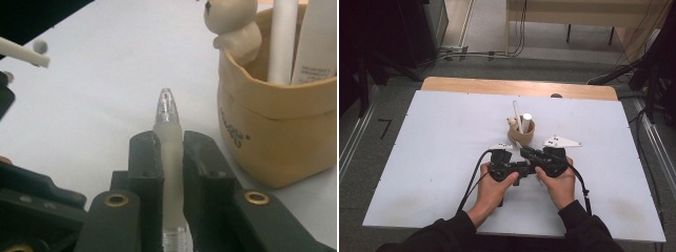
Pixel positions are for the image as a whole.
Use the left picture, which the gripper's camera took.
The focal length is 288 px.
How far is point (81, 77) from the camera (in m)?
0.331
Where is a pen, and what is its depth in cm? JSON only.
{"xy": [171, 173], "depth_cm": 9.0}
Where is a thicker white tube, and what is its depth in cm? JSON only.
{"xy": [324, 35], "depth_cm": 13.2}
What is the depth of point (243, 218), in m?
0.066
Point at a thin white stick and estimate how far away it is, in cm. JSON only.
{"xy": [282, 40], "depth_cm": 15.4}
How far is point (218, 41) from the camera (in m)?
0.153
